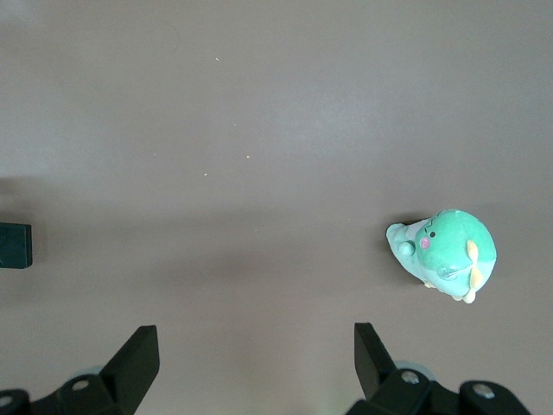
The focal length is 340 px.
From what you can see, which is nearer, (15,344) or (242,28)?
(242,28)

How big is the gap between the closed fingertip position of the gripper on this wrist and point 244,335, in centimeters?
52.6

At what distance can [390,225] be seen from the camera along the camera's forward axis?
617 millimetres

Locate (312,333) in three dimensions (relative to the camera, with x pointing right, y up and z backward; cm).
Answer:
(6.6, -24.2, -65.0)

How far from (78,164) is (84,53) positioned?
0.195 m

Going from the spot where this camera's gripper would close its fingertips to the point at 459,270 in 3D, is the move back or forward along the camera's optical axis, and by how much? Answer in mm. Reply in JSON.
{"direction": "forward", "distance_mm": 283}

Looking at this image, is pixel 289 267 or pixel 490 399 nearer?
pixel 490 399

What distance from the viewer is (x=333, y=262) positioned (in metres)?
0.628

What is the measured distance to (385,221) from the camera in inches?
24.25

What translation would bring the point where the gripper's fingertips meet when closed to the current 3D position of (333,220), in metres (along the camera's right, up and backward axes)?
(0.111, 0.038, -0.453)

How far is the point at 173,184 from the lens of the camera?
611 millimetres

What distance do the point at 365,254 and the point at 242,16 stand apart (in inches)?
18.66

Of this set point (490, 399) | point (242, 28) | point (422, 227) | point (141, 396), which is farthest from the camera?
point (242, 28)

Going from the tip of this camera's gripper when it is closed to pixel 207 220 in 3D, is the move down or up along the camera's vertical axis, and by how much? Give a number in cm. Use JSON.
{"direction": "up", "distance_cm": 3.7}

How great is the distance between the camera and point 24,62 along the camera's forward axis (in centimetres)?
58.3

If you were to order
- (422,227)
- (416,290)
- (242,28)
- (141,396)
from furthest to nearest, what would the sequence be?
(416,290)
(242,28)
(422,227)
(141,396)

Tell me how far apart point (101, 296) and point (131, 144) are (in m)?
0.298

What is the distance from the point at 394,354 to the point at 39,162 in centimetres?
76.6

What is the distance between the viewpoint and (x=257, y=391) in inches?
26.34

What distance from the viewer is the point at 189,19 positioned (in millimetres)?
569

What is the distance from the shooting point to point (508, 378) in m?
0.659

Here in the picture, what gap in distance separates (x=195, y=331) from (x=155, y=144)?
0.364m

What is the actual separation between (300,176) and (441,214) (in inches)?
9.53

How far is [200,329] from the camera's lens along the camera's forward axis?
651 millimetres

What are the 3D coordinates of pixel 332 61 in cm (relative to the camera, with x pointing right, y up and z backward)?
(9.3, 25.5, -57.7)

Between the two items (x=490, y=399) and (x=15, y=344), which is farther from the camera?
(x=15, y=344)

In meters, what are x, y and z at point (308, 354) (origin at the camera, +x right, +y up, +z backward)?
(0.058, -0.288, -0.657)
